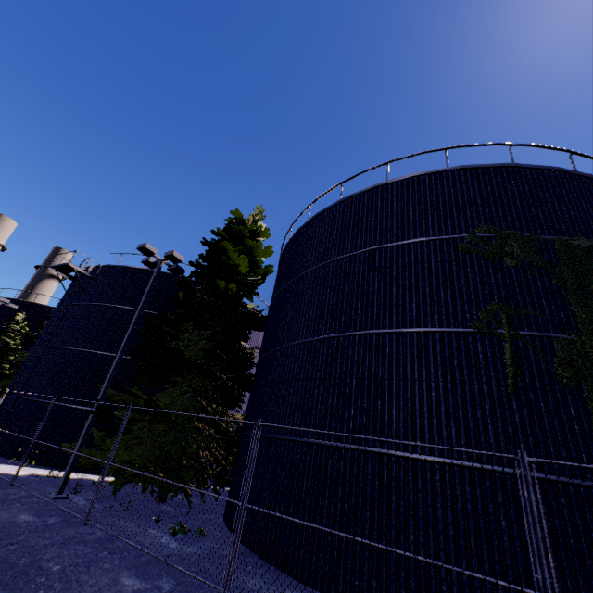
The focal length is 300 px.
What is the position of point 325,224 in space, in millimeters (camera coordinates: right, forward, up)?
(1240, 12594, 3050)

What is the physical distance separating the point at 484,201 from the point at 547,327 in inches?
172

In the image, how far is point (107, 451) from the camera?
12.2 metres

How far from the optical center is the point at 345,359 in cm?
884

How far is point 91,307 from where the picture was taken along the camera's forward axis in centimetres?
1955

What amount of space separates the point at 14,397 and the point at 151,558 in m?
17.4

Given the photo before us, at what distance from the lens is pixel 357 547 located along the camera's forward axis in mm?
6480

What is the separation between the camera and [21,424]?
1630 centimetres

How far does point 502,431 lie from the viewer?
644 cm

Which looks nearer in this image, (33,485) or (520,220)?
(520,220)

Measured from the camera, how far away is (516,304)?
771cm

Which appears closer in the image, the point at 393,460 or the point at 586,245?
the point at 393,460

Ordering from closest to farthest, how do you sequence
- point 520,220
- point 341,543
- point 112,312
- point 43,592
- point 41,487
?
point 43,592, point 341,543, point 520,220, point 41,487, point 112,312

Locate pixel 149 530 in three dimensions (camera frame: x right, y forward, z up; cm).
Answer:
(-423, 853, -673)

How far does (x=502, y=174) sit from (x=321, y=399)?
9430mm

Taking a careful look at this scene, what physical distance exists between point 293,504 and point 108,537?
4.70 metres

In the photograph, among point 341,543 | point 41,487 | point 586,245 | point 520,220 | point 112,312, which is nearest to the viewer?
point 341,543

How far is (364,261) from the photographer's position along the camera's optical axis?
33.3 ft

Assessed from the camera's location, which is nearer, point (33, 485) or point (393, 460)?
point (393, 460)

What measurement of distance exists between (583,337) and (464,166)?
254 inches

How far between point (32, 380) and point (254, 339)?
45.3ft

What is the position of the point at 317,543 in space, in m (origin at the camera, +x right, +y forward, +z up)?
(0.49, 7.00, -5.83)

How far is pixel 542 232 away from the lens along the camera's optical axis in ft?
28.4
